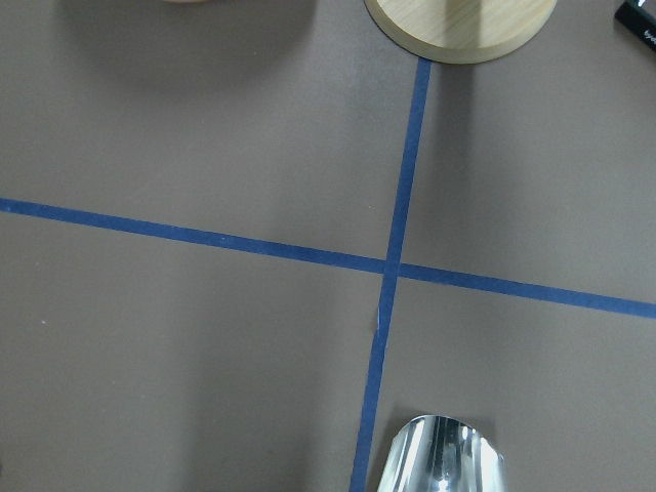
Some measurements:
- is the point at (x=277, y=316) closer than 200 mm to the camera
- No.
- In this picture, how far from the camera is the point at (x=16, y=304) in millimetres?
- 348 mm.
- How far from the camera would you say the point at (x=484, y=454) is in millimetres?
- 313 mm.
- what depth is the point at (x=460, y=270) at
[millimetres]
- 338 mm.
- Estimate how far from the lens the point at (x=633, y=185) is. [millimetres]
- 340 mm.
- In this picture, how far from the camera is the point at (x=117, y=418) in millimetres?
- 336 mm.
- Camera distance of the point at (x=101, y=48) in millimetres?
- 368 mm.
